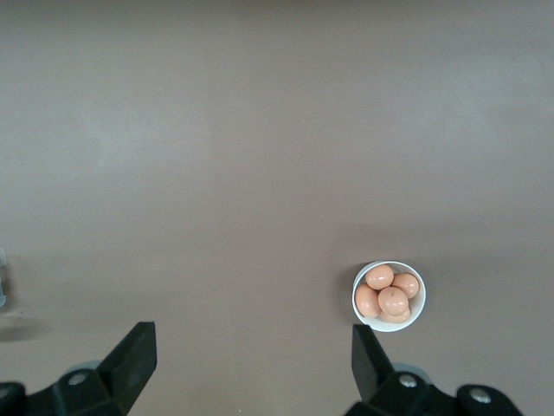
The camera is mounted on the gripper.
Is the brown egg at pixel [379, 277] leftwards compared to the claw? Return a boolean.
false
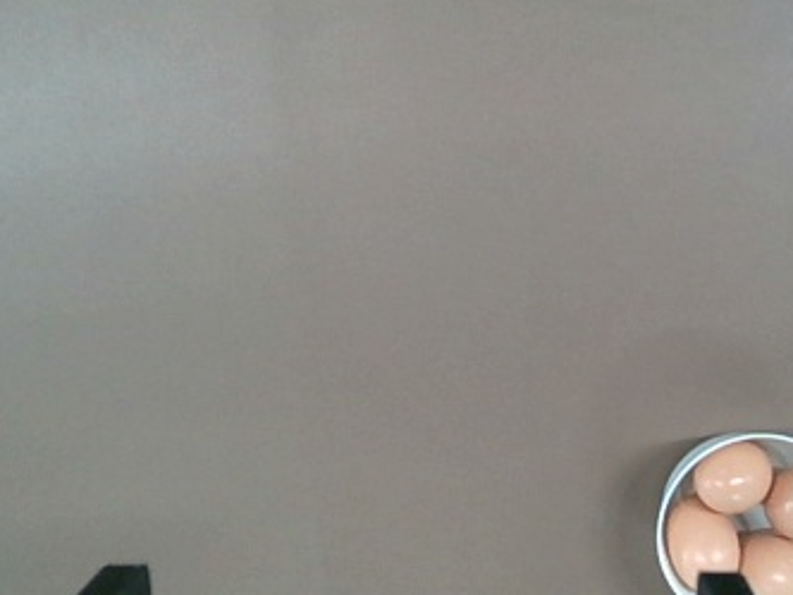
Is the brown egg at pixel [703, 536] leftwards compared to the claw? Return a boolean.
false
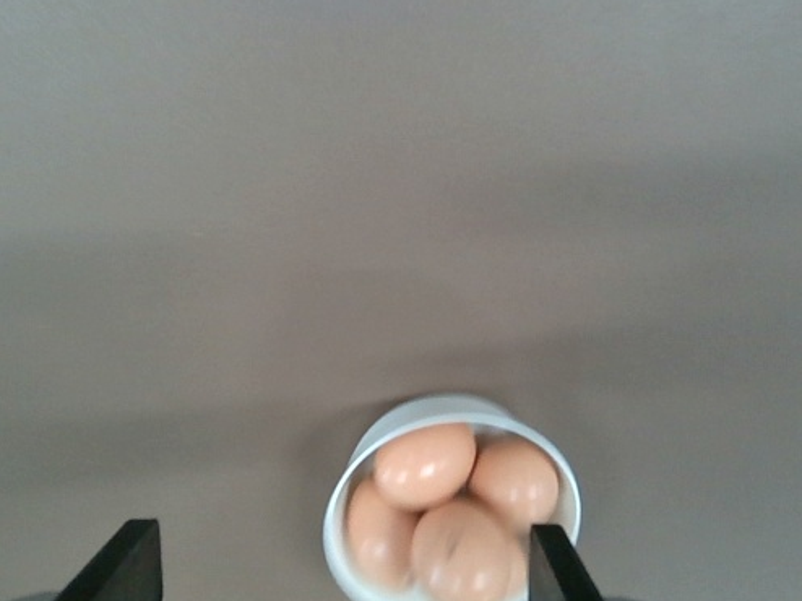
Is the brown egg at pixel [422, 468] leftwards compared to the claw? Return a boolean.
false
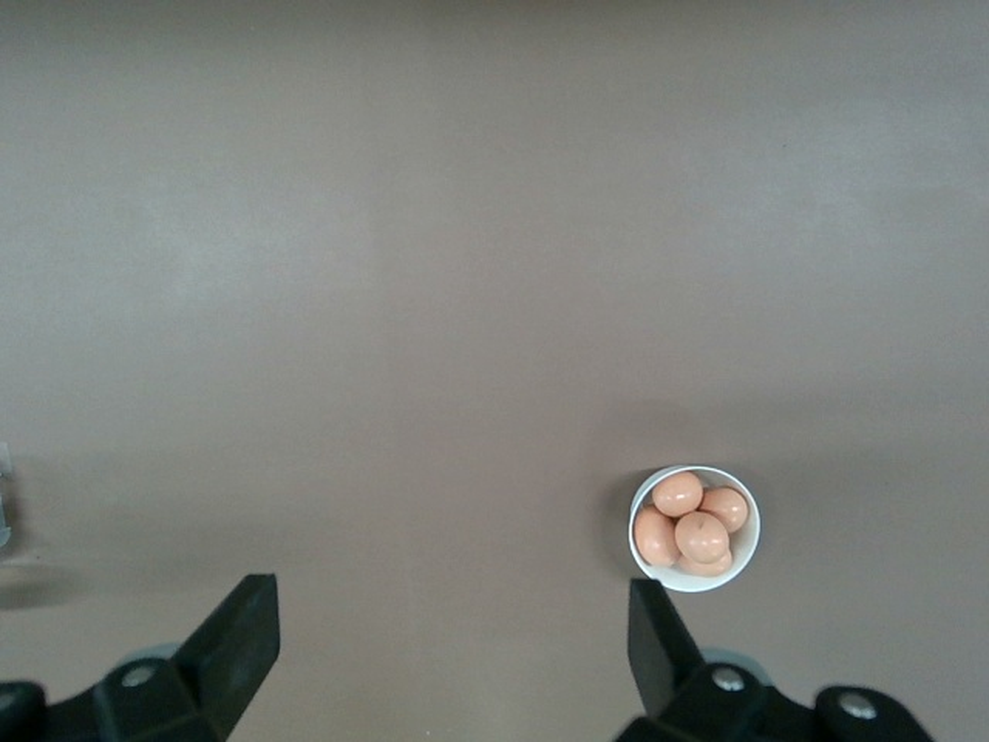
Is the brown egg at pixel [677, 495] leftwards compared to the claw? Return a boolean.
false
